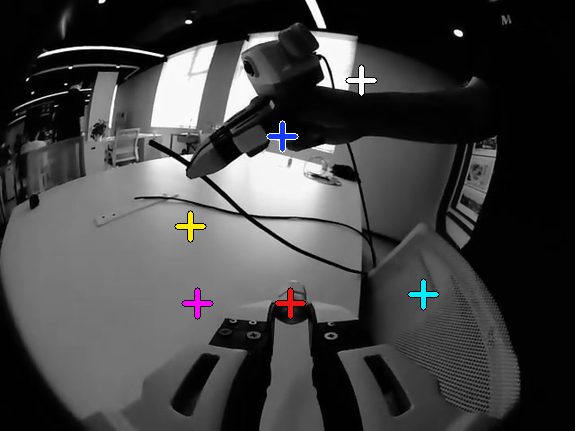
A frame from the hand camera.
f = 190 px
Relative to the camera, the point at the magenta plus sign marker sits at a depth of nine inches.
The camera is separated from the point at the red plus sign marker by four inches.
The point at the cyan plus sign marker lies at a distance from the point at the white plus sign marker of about one hundred five inches.
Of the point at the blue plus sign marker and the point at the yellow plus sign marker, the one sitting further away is the point at the yellow plus sign marker.
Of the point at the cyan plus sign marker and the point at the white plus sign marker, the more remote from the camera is the point at the white plus sign marker.
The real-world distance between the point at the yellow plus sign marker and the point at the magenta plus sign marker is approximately nine inches.
